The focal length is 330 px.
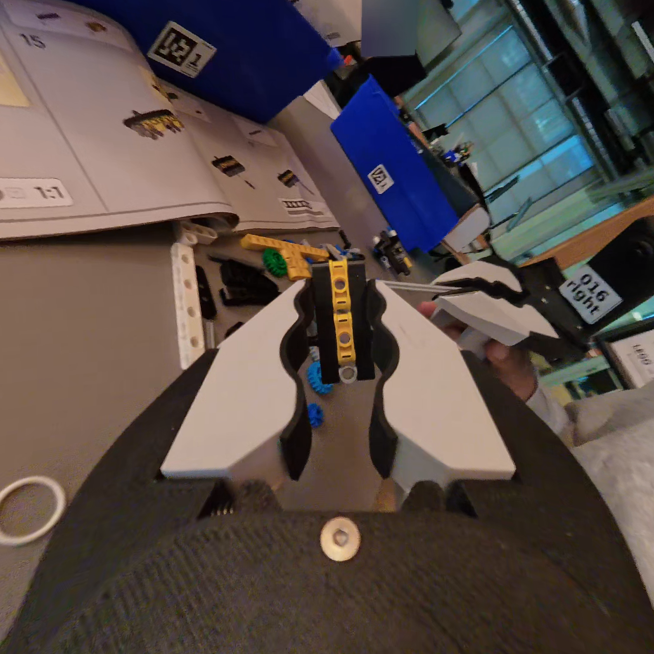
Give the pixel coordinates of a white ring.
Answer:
[24,510]

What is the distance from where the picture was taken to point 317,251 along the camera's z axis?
300 millimetres

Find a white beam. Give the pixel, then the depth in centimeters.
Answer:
(186, 302), 16.5 centimeters

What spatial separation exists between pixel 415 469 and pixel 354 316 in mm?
84

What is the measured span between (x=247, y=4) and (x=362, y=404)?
0.941ft

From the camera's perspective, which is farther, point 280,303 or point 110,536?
point 280,303

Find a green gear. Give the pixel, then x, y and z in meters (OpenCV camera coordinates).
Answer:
(274, 260), at (-0.037, -0.048, 0.240)

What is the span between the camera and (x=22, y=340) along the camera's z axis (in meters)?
0.12

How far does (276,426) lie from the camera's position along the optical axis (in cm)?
7.3

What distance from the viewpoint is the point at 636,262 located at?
0.21m

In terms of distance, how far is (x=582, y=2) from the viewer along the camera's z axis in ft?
11.43

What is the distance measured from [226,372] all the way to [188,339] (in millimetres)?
79

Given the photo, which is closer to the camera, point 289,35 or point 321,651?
point 321,651

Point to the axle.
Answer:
[406, 286]

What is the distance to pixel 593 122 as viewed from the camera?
4.32 m

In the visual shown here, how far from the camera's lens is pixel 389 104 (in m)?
0.66

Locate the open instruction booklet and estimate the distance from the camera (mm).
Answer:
[78,139], 154 mm

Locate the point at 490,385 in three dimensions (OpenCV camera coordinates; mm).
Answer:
(41, 14, 81)

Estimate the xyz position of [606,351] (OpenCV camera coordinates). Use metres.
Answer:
(0.614, 0.052, 0.696)

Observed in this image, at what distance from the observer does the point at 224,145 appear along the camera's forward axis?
0.27m

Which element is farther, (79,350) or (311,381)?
(311,381)

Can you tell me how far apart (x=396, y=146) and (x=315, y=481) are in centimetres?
53.1
